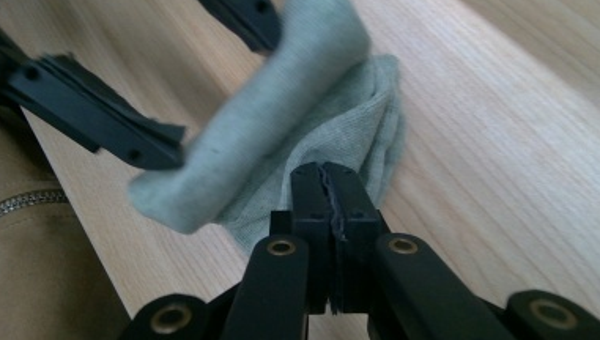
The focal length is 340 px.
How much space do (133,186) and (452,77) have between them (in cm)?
11.6

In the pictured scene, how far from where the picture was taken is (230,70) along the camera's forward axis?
0.14 meters

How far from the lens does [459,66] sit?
124 mm

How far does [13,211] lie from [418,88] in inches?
8.16

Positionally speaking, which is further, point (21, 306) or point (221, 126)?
point (21, 306)

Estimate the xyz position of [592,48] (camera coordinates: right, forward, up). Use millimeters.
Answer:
(97, 116, 41)

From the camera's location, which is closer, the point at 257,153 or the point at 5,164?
the point at 257,153

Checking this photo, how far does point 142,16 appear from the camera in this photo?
16.1 cm

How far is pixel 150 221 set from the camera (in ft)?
0.46

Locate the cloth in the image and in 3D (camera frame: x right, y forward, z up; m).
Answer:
(288, 103), at (-0.003, 0.104, 0.020)

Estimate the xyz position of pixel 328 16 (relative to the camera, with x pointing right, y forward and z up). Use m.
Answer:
(0.008, 0.098, 0.044)

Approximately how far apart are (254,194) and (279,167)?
0.01 meters

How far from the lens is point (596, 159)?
109 millimetres

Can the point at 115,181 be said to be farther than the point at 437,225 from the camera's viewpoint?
Yes

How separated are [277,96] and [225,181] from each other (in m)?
0.03

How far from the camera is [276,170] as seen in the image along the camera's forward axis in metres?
0.12

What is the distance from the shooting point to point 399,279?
54 millimetres

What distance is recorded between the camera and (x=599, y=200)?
10.7 cm
